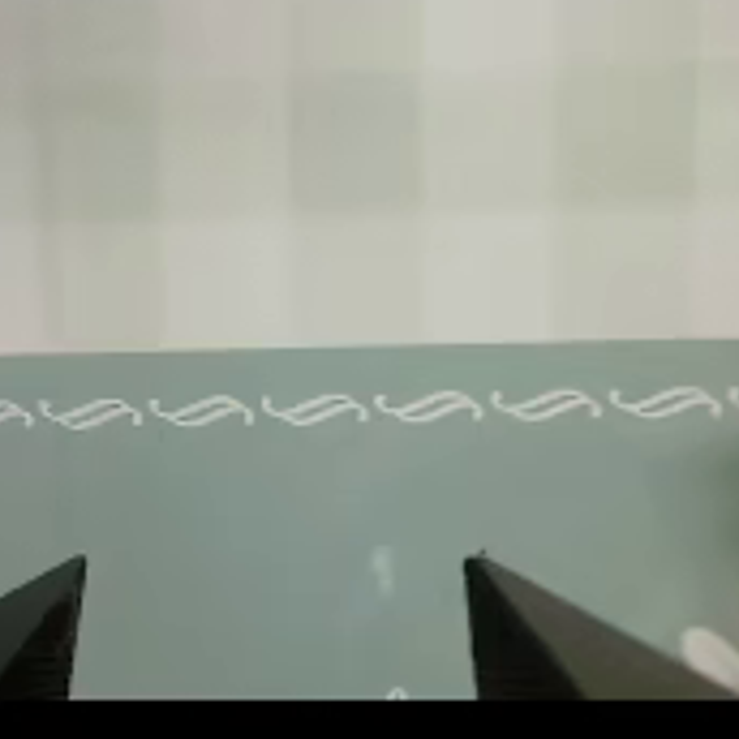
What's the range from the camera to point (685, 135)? 0.307 m.
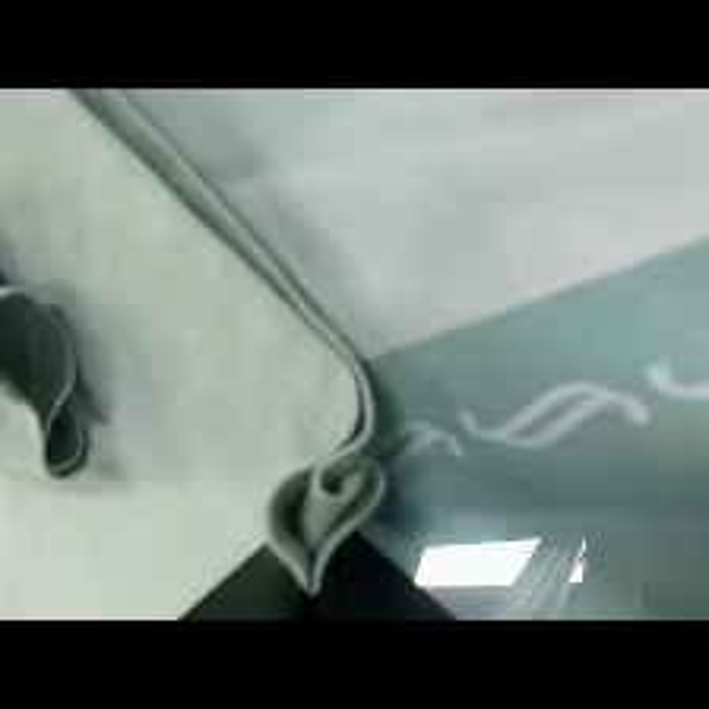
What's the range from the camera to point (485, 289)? 0.134 m.
